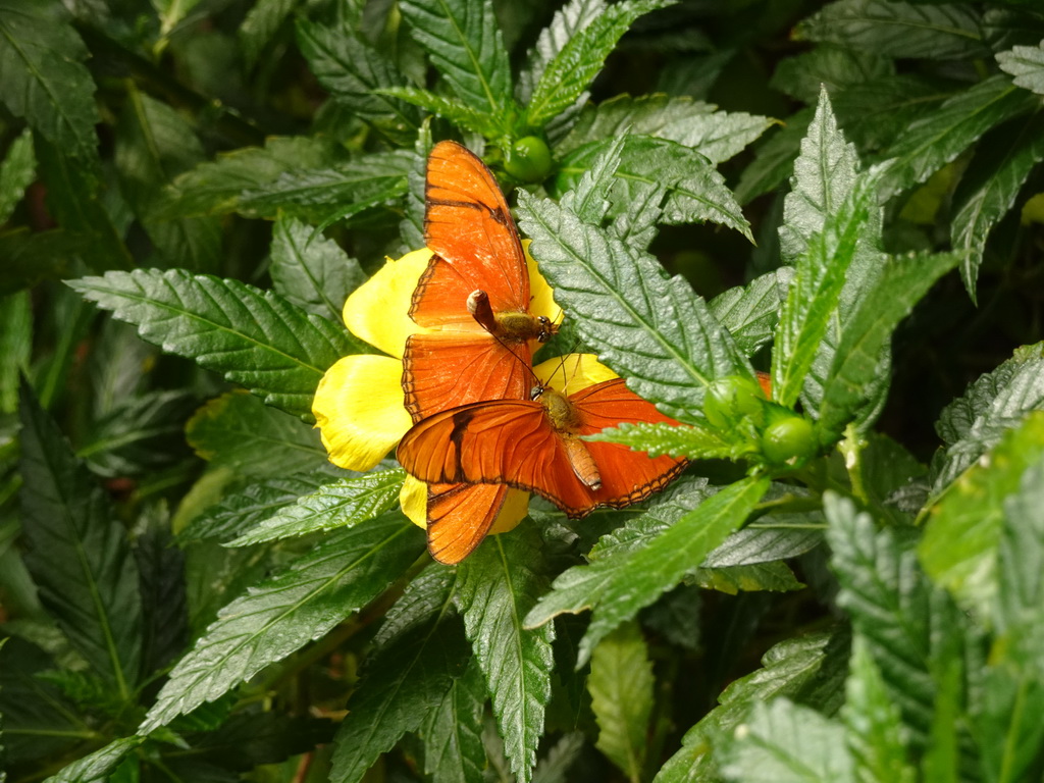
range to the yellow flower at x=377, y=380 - 266 millimetres
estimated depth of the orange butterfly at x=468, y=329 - 263 millimetres
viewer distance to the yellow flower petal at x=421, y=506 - 259 millimetres
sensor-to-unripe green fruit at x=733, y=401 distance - 233 millimetres
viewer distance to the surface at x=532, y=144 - 305 millimetres
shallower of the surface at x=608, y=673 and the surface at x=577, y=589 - the surface at x=577, y=589
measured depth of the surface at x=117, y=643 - 361 millimetres
